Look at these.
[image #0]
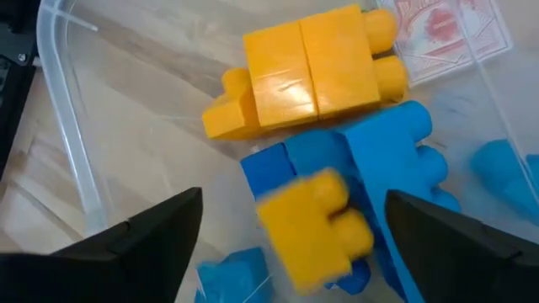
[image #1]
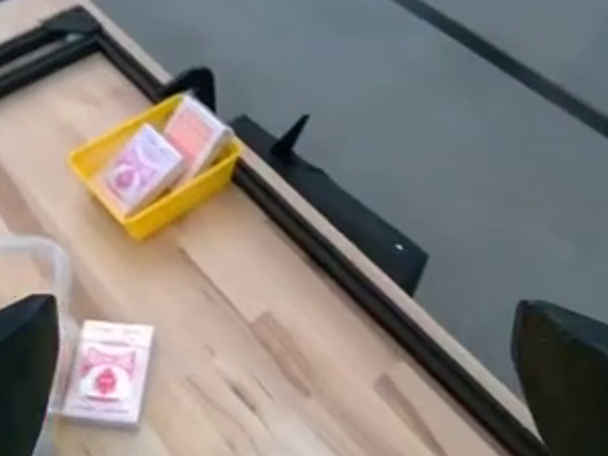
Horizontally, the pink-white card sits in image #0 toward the right.
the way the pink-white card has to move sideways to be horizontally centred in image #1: right.
